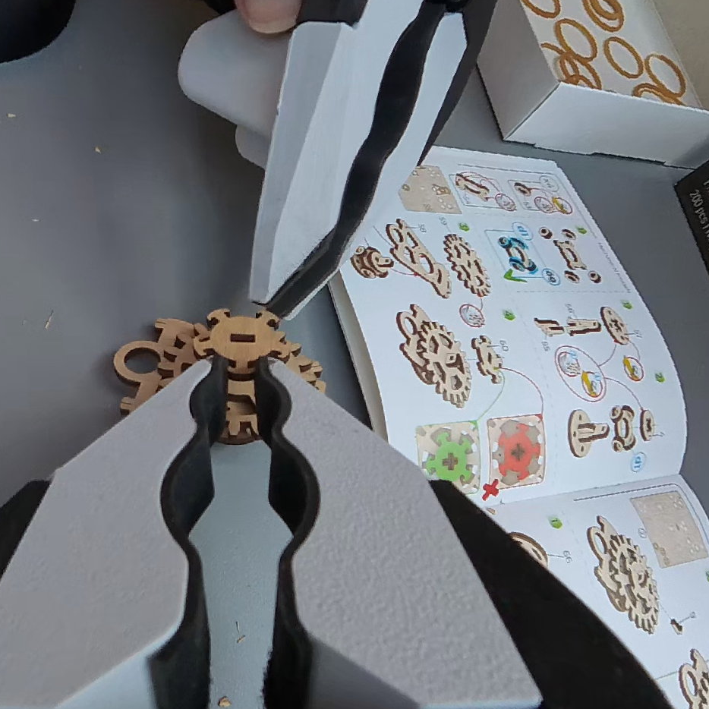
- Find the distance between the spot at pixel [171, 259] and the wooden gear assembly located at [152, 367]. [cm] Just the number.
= 4.1
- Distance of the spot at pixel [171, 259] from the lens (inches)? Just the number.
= 7.7
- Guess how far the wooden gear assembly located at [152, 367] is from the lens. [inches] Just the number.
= 6.8
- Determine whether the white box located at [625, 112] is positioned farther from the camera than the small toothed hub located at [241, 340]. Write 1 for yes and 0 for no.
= 1
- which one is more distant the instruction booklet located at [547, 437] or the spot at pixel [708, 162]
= spot at pixel [708, 162]
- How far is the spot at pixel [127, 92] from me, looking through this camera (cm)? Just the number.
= 21.4
